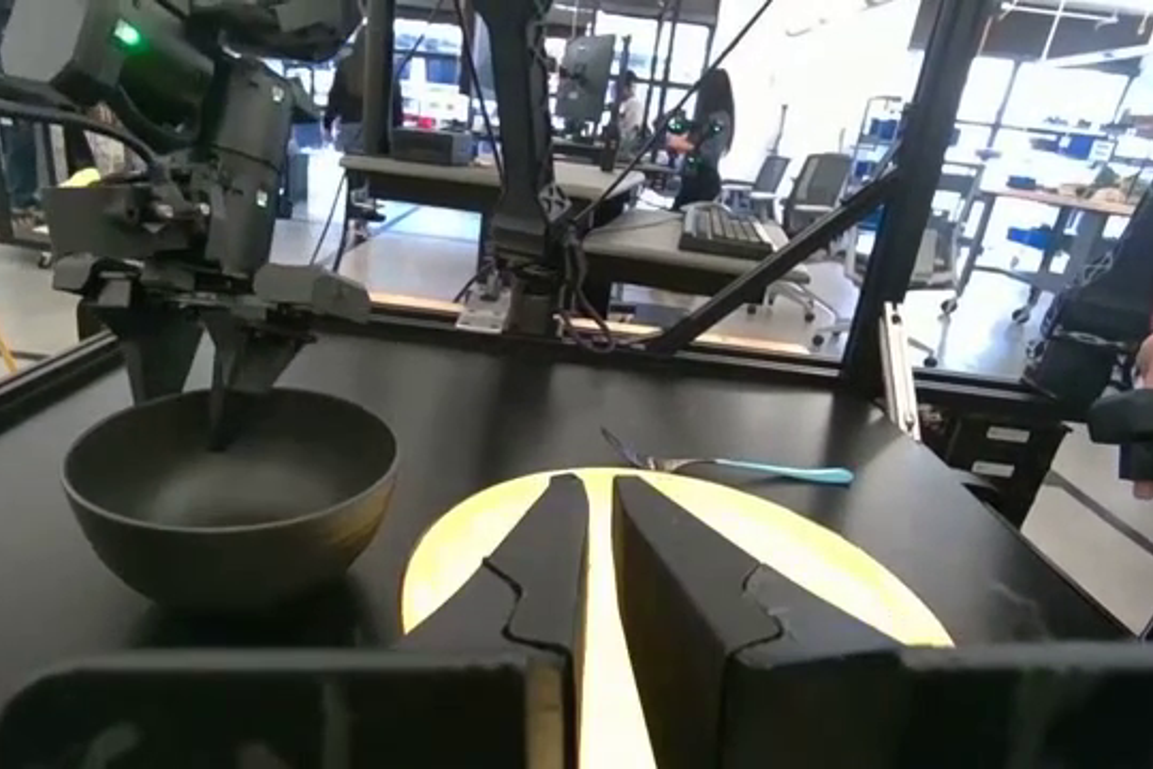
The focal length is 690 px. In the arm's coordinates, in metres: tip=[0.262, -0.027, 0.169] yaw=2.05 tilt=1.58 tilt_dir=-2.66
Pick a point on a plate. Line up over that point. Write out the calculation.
Plate: at (814, 554)
Going straight down, the gripper lands: below the picture
Error right in the picture ≈ 0.167 m
Error up in the picture ≈ 0.255 m
Picture right, in the arm's axes = (cos(yaw), sin(yaw)) = (cos(2.05), sin(2.05)) = (-0.461, 0.887)
Picture up, in the arm's axes = (-sin(yaw), cos(yaw)) = (-0.887, -0.461)
Move = error right * picture right + error up * picture up = 0.167 * (-0.461, 0.887) + 0.255 * (-0.887, -0.461) = (-0.303, 0.031) m
Target = tip + move = (0.262, -0.027) + (-0.303, 0.031) = (-0.041, 0.004) m
Distance to move = sqrt((-0.303)^2 + 0.031^2) = 0.305 m
Already lined up (within 0.02 m)? 0.305 >= 0.02, so no
